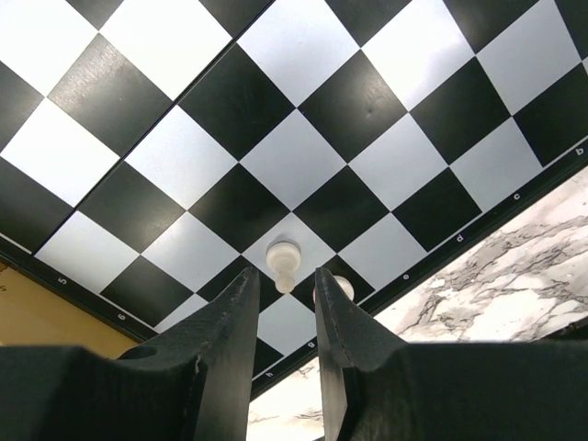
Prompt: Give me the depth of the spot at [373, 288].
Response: The camera is 19.8 cm from the spot at [373, 288].

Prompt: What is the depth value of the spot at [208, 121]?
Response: 15.2 cm from the camera.

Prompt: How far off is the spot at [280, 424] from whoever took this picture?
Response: Maybe 27.2 cm.

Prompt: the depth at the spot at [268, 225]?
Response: Around 17.6 cm.

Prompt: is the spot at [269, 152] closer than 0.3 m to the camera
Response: Yes.

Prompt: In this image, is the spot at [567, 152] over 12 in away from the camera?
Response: No.

